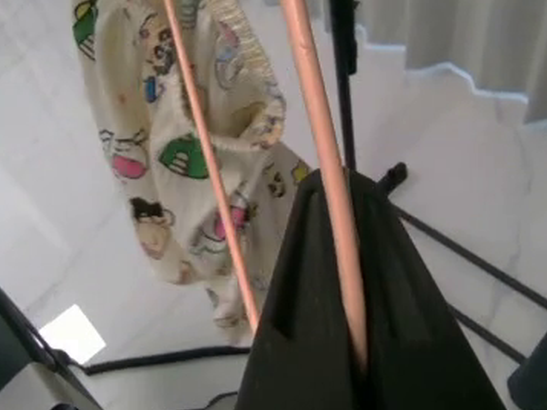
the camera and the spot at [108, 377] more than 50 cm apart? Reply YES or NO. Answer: YES
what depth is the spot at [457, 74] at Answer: Roughly 151 cm.
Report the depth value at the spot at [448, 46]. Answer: Roughly 149 cm from the viewpoint.
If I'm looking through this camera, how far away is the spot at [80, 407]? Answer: 41 cm.
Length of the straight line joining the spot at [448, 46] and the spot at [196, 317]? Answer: ~108 cm
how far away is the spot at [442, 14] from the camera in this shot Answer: Roughly 142 cm.
